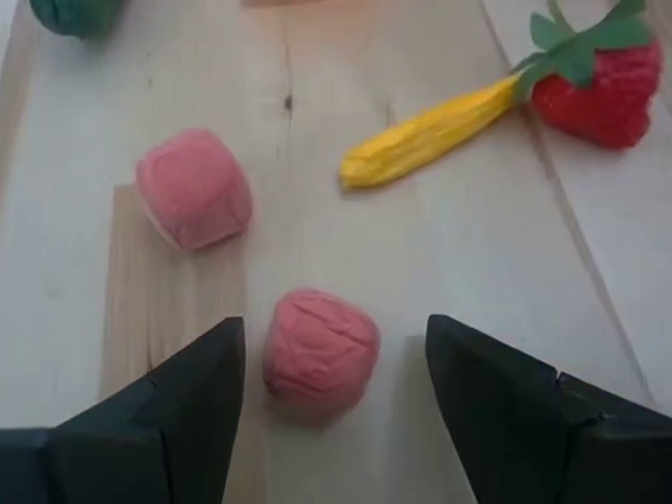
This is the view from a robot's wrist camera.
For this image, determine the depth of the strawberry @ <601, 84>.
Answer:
approx. 12.9 cm
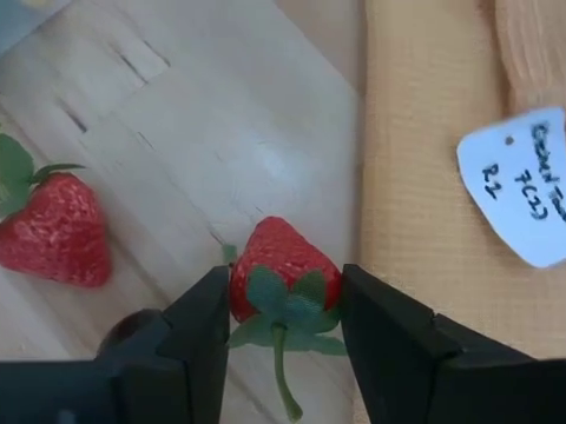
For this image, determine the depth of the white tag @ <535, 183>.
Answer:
approx. 13.5 cm
